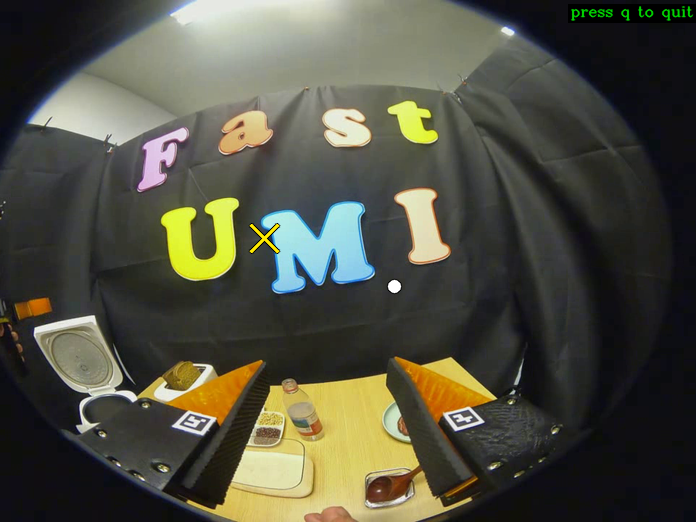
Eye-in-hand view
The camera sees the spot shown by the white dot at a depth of 77.3 cm.
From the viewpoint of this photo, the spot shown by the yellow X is 73.0 cm away.
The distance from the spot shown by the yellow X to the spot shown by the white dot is 47.3 cm.
